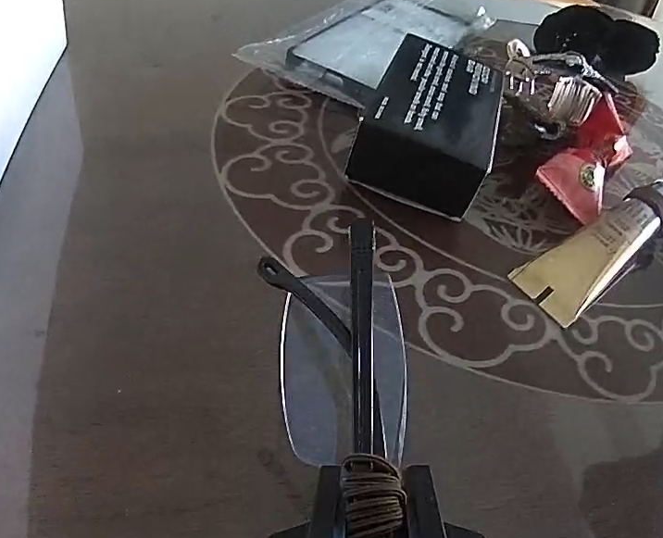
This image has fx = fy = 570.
Operator: Depth to pixel column 192, row 181, please. Measure in cm. Reply in plain English.
Robot: Along the camera's viewing axis, pixel column 192, row 181 is 25.6 centimetres out.
Operator: Depth to pixel column 185, row 364, please. Measure in cm. Reply in plain English.
Robot: Along the camera's viewing axis, pixel column 185, row 364 is 18.7 centimetres out.
Operator: Depth to pixel column 95, row 507, please. Measure in cm. Reply in plain English.
Robot: Along the camera's viewing axis, pixel column 95, row 507 is 14.8 centimetres out.
Operator: Depth to pixel column 451, row 484, please. Measure in cm. Reply in plain English.
Robot: Along the camera's viewing axis, pixel column 451, row 484 is 16.6 centimetres out.
Operator: Depth to pixel column 27, row 178, please. Measure in cm. Reply in plain English.
Robot: Along the camera's viewing axis, pixel column 27, row 178 is 25.0 centimetres out.
